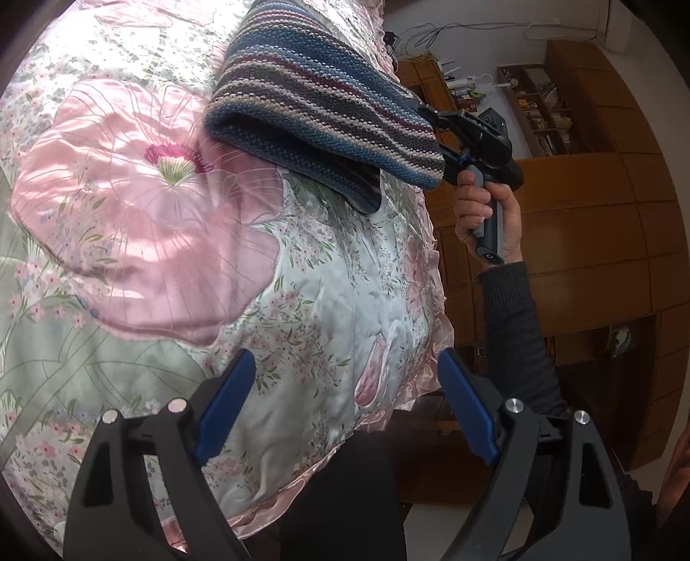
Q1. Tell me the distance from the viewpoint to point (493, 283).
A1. Estimated at 30.7 cm.

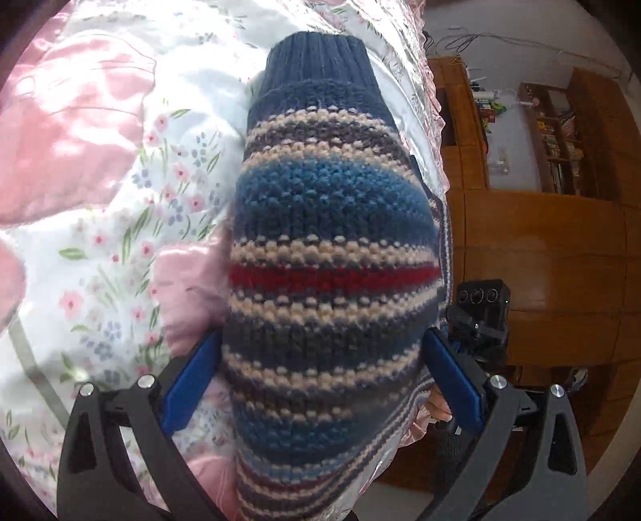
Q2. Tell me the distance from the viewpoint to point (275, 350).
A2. Estimated at 7.9 cm.

